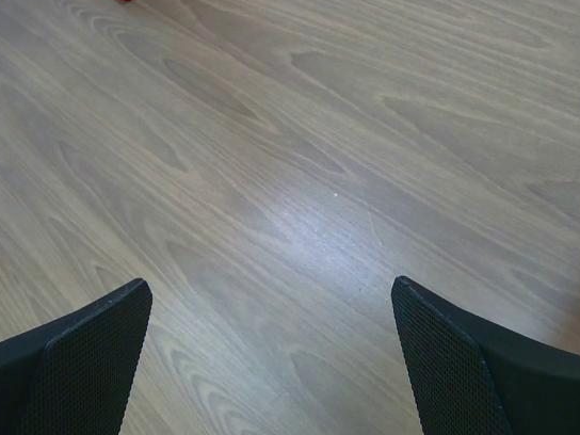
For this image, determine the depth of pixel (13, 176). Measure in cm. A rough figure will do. around 50cm
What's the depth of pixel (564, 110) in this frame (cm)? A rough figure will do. around 31cm
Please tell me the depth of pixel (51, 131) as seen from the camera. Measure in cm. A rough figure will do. around 50cm
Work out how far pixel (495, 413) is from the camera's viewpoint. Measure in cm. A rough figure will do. around 8cm
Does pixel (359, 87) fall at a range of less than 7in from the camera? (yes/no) no
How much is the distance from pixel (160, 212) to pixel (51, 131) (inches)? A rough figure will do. around 8in
